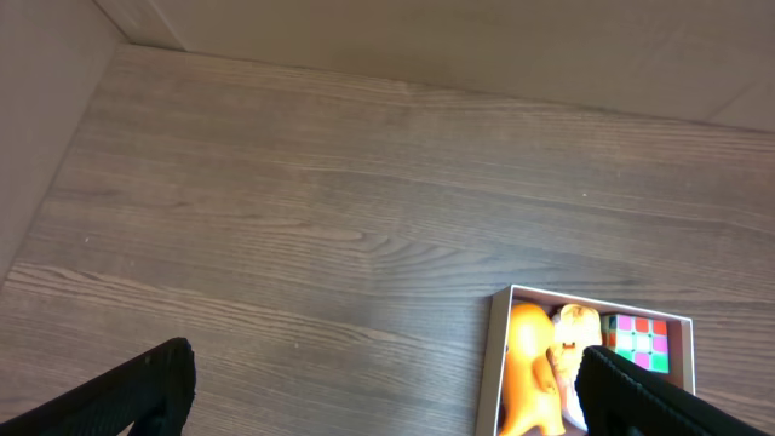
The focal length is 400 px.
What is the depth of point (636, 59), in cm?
48.7
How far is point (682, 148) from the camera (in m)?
0.57
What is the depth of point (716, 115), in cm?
56.0
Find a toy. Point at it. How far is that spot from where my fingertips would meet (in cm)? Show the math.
Where the fingertips would meet: at (385, 358), depth ≈ 9.5 cm
Toy: at (633, 333), depth ≈ 44.0 cm
Ahead = object depth - fingertip depth = 44.0 - 9.5 = 34.5 cm
Right of the fingertips ≈ 27.7 cm
Down from the fingertips ≈ 9.5 cm
Total distance = √(ahead² + right² + down²) = √(34.5² + 27.7² + 9.5²) = 45.3 cm
